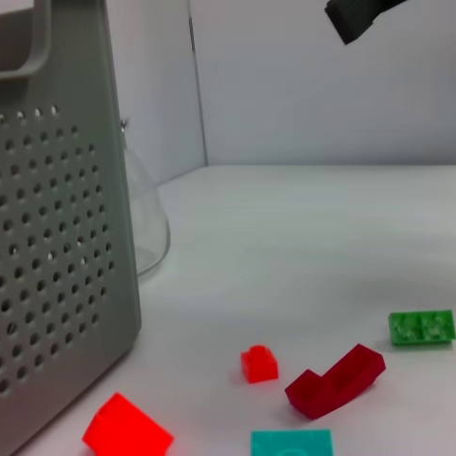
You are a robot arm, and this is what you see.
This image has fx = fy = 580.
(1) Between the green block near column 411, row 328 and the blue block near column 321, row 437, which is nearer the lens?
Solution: blue block
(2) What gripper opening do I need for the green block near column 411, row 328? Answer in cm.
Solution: 1.7
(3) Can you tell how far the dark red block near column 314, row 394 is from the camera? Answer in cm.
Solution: 25.8
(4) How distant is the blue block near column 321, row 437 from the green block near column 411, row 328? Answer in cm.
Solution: 10.8
